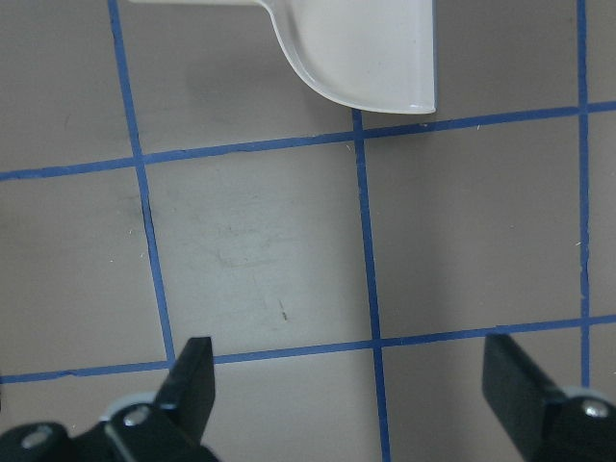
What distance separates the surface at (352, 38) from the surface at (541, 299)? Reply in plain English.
About 35.4 cm.
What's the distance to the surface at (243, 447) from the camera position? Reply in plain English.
That's 54.1 cm.
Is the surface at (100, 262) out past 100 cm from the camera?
no
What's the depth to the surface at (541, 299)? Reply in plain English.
Estimated at 50.8 cm.
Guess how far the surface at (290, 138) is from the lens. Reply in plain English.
Roughly 48.2 cm from the viewpoint.
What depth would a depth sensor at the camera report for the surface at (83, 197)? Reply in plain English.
Its depth is about 49.3 cm.
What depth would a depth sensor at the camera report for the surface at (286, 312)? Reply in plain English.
Depth: 51.3 cm.
